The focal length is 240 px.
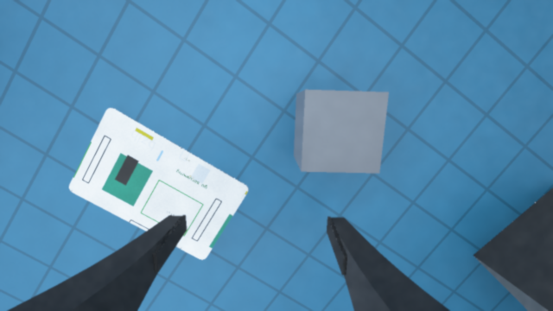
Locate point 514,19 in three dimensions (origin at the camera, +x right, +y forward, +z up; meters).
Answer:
(0.122, 0.125, 0.070)

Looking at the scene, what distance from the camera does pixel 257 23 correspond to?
12.3cm

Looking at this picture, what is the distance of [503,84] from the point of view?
0.13 meters

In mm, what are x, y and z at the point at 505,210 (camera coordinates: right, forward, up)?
(136, 146, -33)

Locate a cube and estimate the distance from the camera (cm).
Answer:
[340,130], 10.0 cm

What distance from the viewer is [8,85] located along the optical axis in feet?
0.41

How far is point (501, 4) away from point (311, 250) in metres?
0.16

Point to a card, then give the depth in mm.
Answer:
(155, 182), 136 mm

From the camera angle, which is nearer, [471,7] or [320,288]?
[471,7]

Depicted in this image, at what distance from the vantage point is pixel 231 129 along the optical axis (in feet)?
0.43

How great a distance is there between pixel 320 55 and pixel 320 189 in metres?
0.07

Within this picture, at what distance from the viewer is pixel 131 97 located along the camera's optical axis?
0.13 metres

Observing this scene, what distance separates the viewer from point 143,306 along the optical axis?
0.15m

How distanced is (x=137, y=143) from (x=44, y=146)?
50mm

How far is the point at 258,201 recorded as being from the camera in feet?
0.46

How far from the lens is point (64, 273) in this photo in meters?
0.15
